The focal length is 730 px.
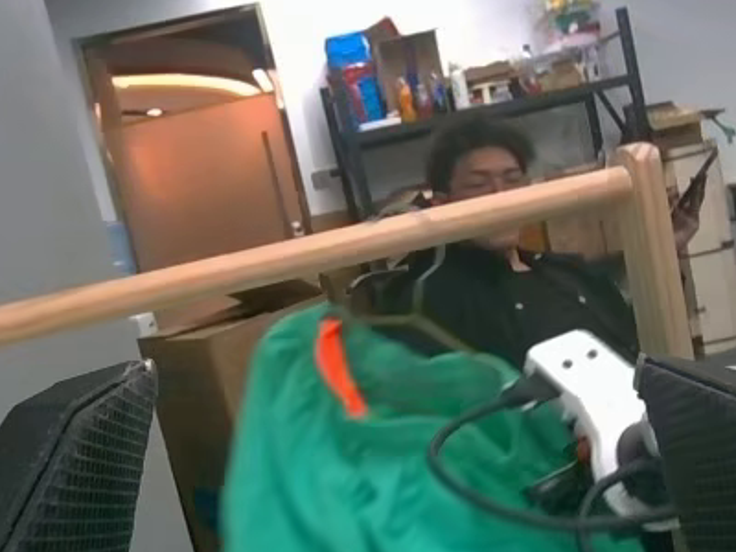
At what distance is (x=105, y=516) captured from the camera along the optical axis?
0.080 m

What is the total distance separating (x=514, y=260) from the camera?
3.236 ft

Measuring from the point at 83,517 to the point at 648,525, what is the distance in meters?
0.290

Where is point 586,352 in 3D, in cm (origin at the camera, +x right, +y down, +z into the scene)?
(11.3, 4.0, 37.9)

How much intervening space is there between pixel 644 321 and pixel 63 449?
0.502 meters

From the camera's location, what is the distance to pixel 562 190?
1.684 ft

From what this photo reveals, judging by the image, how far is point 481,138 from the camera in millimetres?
1254

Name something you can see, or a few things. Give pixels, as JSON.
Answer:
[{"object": "person", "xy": [505, 295]}, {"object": "orange drawstring", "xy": [339, 368]}, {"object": "thin dark wire", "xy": [414, 317]}]

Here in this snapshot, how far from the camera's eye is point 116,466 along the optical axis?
0.282ft

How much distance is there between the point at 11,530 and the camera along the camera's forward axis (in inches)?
2.40

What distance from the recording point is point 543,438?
1.306 feet

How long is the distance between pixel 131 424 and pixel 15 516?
0.030 m

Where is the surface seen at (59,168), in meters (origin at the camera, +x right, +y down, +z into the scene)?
(-0.387, -0.135, 0.898)

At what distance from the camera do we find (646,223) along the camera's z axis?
506 millimetres

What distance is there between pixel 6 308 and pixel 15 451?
1.633ft
